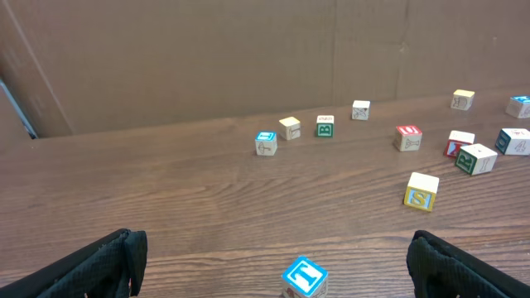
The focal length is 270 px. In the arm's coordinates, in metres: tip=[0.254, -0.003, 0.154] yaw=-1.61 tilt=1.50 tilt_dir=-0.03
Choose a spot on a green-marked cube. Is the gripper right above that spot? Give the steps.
Green-marked cube: pixel (325, 119)
Where the gripper would land: below the picture
Offset right in the picture ~ 0.096 m
Offset up in the picture ~ 0.390 m
Picture right, in the arm's axes = (cos(yaw), sin(yaw)) = (cos(-1.61), sin(-1.61)) = (-0.039, -0.999)
Picture up, in the arm's axes = (-sin(yaw), cos(yaw)) = (0.999, -0.039)
Move = offset right * picture right + offset up * picture up = 0.096 * (-0.039, -0.999) + 0.390 * (0.999, -0.039) = (0.386, -0.111) m
Goal = tip + move = (0.254, -0.003) + (0.386, -0.111) = (0.640, -0.114) m
Length of the move = sqrt(0.386**2 + (-0.111)**2) = 0.402 m
Lined up (within 0.02 m)? 0.402 >= 0.02, so no
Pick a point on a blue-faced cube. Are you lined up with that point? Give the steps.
Blue-faced cube: pixel (304, 276)
Where the gripper would land: below the picture
Offset right in the picture ~ 0.022 m
Offset up in the picture ~ 0.078 m
Picture right, in the arm's axes = (cos(yaw), sin(yaw)) = (cos(-1.61), sin(-1.61)) = (-0.039, -0.999)
Picture up, in the arm's axes = (-sin(yaw), cos(yaw)) = (0.999, -0.039)
Move = offset right * picture right + offset up * picture up = 0.022 * (-0.039, -0.999) + 0.078 * (0.999, -0.039) = (0.077, -0.025) m
Goal = tip + move = (0.254, -0.003) + (0.077, -0.025) = (0.331, -0.028) m
Length of the move = sqrt(0.077**2 + (-0.025)**2) = 0.081 m
Lined up (within 0.02 m)? 0.081 >= 0.02, so no
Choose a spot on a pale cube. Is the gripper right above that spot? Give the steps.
Pale cube: pixel (422, 187)
Where the gripper would land: below the picture
Offset right in the picture ~ 0.172 m
Offset up in the picture ~ 0.183 m
Picture right, in the arm's axes = (cos(yaw), sin(yaw)) = (cos(-1.61), sin(-1.61)) = (-0.039, -0.999)
Picture up, in the arm's axes = (-sin(yaw), cos(yaw)) = (0.999, -0.039)
Move = offset right * picture right + offset up * picture up = 0.172 * (-0.039, -0.999) + 0.183 * (0.999, -0.039) = (0.176, -0.179) m
Goal = tip + move = (0.254, -0.003) + (0.176, -0.179) = (0.430, -0.182) m
Length of the move = sqrt(0.176**2 + (-0.179)**2) = 0.251 m
Lined up (within 0.02 m)? 0.251 >= 0.02, so no
